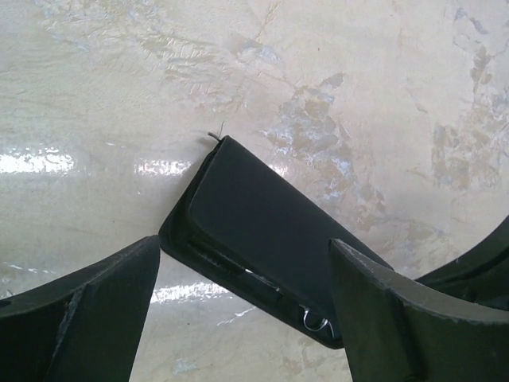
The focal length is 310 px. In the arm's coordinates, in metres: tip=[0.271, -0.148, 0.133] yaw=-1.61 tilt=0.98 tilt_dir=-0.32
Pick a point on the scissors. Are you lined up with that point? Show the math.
Scissors: at (317, 322)
Where the gripper would land if lowered straight down: (196, 234)
Offset right in the image ≈ 0.119 m
Offset up in the image ≈ -0.086 m
Image right, in the arm's axes = (cos(yaw), sin(yaw)) = (cos(-1.61), sin(-1.61)) = (-0.039, -0.999)
Image up, in the arm's axes = (-sin(yaw), cos(yaw)) = (0.999, -0.039)
Move = offset right · image right + offset up · image up = 0.119 · (-0.039, -0.999) + (-0.086) · (0.999, -0.039) = (-0.091, -0.116) m
Goal = tip + move = (0.271, -0.148) + (-0.091, -0.116) = (0.180, -0.264) m
Length of the move = √((-0.091)² + (-0.116)²) = 0.147 m
Lined up (within 0.02 m)? 0.147 ≥ 0.02, so no
